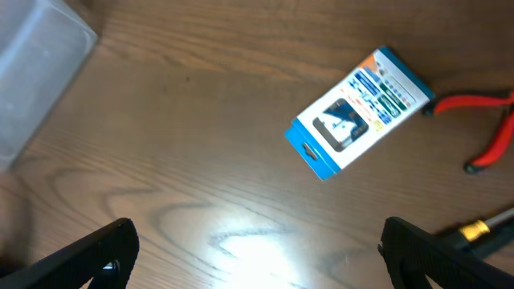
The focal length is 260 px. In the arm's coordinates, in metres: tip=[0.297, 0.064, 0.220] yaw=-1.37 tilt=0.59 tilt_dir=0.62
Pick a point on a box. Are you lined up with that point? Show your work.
Box: pixel (381, 93)
Where the gripper would land: (306, 192)
Error right in the image ≈ 0.083 m
Error up in the image ≈ 0.109 m
Image right, in the arm's axes = (cos(yaw), sin(yaw)) = (cos(-1.37), sin(-1.37)) = (0.199, -0.980)
Image up, in the arm's axes = (-sin(yaw), cos(yaw)) = (0.980, 0.199)
Move = error right × image right + error up × image up = 0.083 × (0.199, -0.980) + 0.109 × (0.980, 0.199) = (0.123, -0.060) m
New position = tip + move = (0.297, 0.064) + (0.123, -0.060) = (0.420, 0.004) m
Length of the move = √(0.123² + (-0.060)²) = 0.137 m
Lined up (within 0.02 m)? 0.137 ≥ 0.02, so no
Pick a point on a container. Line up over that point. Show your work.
Container: pixel (46, 36)
Where the gripper would land: (306, 192)
Error right in the image ≈ -0.332 m
Error up in the image ≈ 0.204 m
Image right, in the arm's axes = (cos(yaw), sin(yaw)) = (cos(-1.37), sin(-1.37)) = (0.199, -0.980)
Image up, in the arm's axes = (-sin(yaw), cos(yaw)) = (0.980, 0.199)
Move = error right × image right + error up × image up = -0.332 × (0.199, -0.980) + 0.204 × (0.980, 0.199) = (0.134, 0.366) m
New position = tip + move = (0.297, 0.064) + (0.134, 0.366) = (0.431, 0.430) m
Length of the move = √(0.134² + 0.366²) = 0.390 m
Lined up before moving (within 0.02 m)? 0.390 ≥ 0.02, so no
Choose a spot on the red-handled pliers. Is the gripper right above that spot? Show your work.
Red-handled pliers: pixel (499, 99)
Where the gripper would land: (306, 192)
Error right in the image ≈ 0.194 m
Error up in the image ≈ 0.098 m
Image right, in the arm's axes = (cos(yaw), sin(yaw)) = (cos(-1.37), sin(-1.37)) = (0.199, -0.980)
Image up, in the arm's axes = (-sin(yaw), cos(yaw)) = (0.980, 0.199)
Move = error right × image right + error up × image up = 0.194 × (0.199, -0.980) + 0.098 × (0.980, 0.199) = (0.135, -0.171) m
New position = tip + move = (0.297, 0.064) + (0.135, -0.171) = (0.432, -0.107) m
Length of the move = √(0.135² + (-0.171)²) = 0.218 m
Lined up (within 0.02 m)? 0.218 ≥ 0.02, so no
